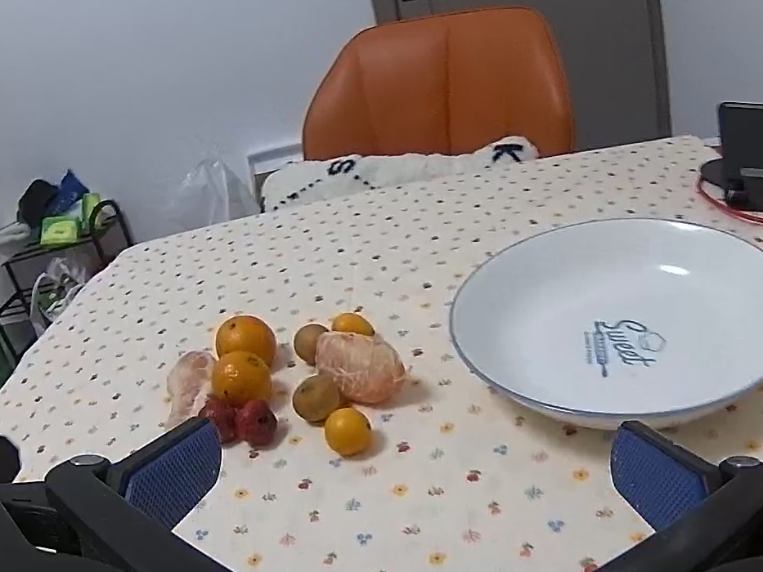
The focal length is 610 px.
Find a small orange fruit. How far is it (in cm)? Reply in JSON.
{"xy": [242, 377], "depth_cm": 36.2}
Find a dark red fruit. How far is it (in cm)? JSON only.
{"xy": [256, 425], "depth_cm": 33.6}
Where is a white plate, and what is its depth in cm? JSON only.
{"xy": [597, 322], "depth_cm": 37.6}
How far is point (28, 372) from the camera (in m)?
0.476
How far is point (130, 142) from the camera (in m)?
1.874
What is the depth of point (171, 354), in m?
0.460
